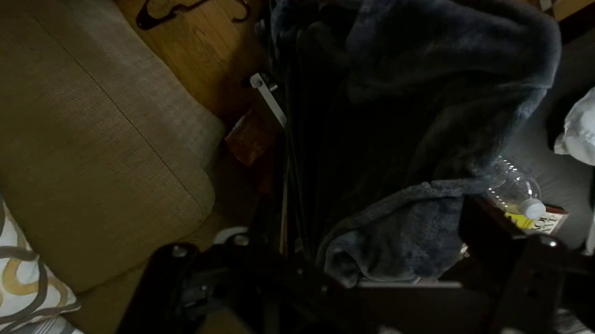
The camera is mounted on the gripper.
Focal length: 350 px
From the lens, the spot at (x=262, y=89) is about 93.8 centimetres away.
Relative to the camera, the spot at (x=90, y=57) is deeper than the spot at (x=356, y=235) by 24.8 centimetres.
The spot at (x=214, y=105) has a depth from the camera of 107.3 centimetres.
